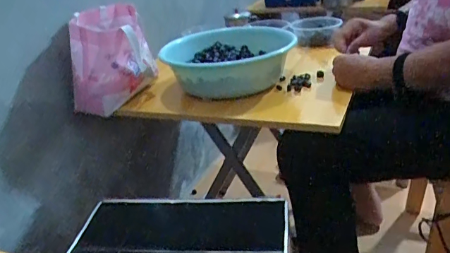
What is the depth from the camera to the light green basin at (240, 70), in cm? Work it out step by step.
Edge pixels: (157, 55), (297, 43)
Actual size parallel to the image plane ≈ 34.6 cm
Size in pixels = √((297 − 157)² + (55 − 43)²) = 141 px
Focal length ≈ 410 px
Depth = focal length × actual size / size in pixels = 410 × 34.6 / 141 = 100.6 cm
